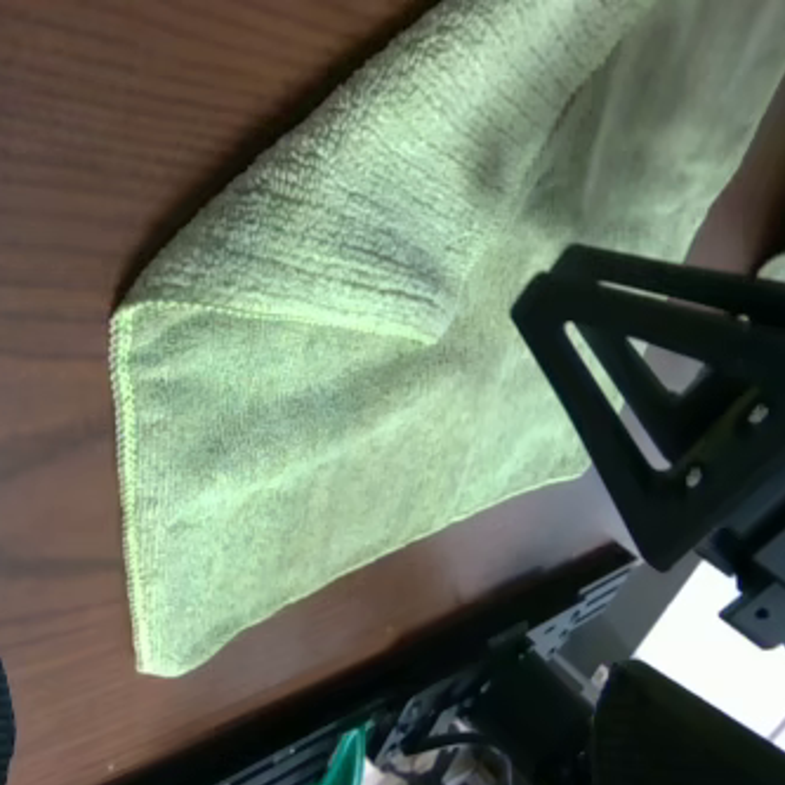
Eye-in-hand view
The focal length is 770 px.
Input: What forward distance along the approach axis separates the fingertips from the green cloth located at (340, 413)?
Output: I'd say 16.8 cm.
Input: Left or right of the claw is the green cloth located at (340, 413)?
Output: I'm going with right.
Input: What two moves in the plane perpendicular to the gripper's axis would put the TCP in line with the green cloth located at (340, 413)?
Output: Move the gripper 1.6 cm right and 4.0 cm down.
